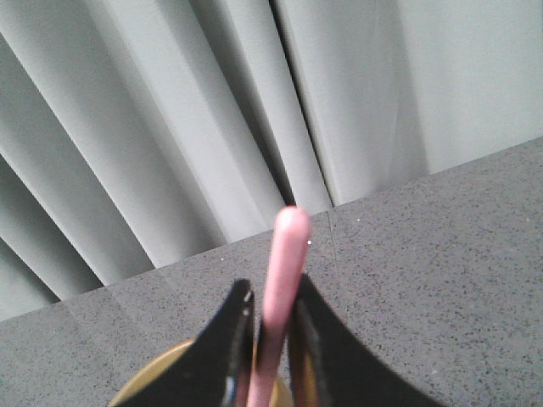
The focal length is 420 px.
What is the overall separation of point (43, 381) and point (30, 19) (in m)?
0.36

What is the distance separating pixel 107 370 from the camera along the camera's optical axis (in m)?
0.41

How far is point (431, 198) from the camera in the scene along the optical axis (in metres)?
0.43

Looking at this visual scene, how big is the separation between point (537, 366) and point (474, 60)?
295mm

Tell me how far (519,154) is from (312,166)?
212 mm

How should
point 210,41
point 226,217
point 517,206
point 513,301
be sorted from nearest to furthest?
point 513,301, point 517,206, point 210,41, point 226,217

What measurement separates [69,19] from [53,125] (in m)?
0.12

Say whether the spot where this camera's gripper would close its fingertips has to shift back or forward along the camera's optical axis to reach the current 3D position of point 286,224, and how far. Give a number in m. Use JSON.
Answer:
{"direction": "back", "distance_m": 0.025}

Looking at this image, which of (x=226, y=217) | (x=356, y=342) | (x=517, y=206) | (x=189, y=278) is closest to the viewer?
(x=356, y=342)

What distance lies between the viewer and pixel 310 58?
40.9 centimetres

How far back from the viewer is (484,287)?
315 millimetres

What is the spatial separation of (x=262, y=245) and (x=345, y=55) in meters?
0.22

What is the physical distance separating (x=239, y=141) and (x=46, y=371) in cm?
32.0

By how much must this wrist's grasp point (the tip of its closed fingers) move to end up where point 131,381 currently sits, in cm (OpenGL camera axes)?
(-6.5, -5.4, -7.5)

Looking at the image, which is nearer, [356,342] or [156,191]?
[356,342]

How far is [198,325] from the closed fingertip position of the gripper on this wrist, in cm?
31.8

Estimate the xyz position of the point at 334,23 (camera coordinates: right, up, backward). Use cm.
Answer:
(6.3, 16.4, -40.3)

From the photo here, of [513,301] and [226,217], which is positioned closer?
[513,301]

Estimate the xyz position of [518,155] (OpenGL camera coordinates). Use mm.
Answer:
(257, 39, -433)

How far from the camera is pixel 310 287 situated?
104mm

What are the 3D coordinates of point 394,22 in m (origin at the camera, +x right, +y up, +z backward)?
(0.127, 0.173, -0.425)

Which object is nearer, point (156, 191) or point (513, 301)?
point (513, 301)

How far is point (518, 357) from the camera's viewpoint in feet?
0.86

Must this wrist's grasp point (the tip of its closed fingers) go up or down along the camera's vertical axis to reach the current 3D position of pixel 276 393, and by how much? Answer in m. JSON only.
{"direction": "down", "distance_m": 0.039}

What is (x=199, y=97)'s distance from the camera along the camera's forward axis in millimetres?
423

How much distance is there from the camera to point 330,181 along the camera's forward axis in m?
0.48

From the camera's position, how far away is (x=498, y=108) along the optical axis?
0.44 metres
